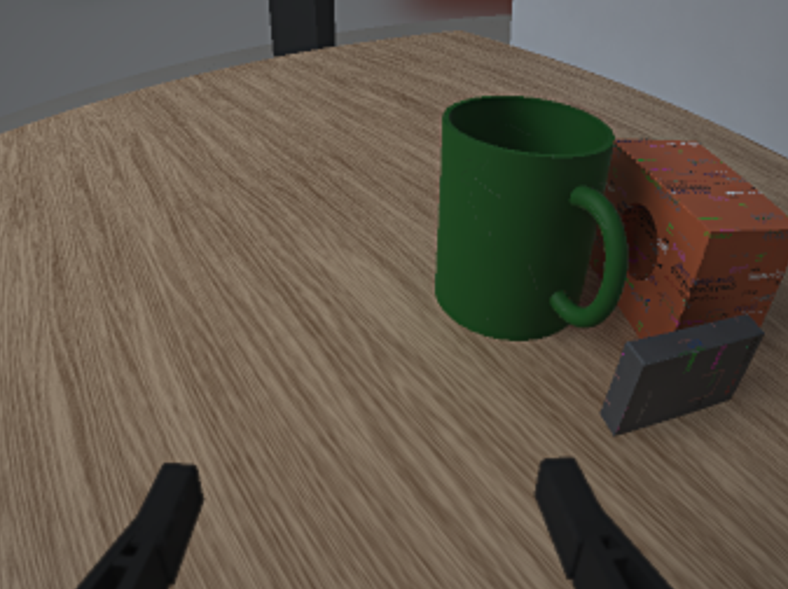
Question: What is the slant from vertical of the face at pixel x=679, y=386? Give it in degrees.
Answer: 0

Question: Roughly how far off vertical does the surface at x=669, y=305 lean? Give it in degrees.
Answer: 1

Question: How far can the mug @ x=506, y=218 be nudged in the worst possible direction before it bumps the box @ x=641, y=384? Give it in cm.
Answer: 2.1

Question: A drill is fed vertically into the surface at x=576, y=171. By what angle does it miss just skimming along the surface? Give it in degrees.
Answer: 0

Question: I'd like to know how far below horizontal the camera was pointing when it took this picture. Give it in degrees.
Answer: 37

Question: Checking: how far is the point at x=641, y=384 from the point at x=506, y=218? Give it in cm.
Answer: 9.3

